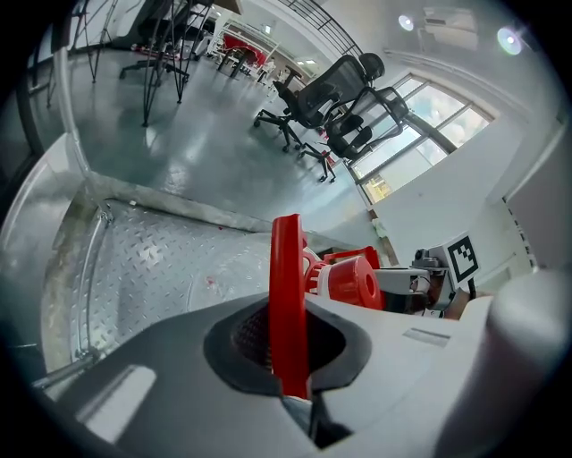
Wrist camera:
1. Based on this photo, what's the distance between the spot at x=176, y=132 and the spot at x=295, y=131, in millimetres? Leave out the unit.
1539
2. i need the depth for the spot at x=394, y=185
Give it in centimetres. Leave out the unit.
273.3
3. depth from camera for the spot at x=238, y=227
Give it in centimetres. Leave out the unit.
62.0
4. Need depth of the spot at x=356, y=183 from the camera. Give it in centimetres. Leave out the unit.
354.4
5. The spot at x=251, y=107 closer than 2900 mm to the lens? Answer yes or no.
yes
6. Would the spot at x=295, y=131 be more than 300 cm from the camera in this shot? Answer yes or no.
no
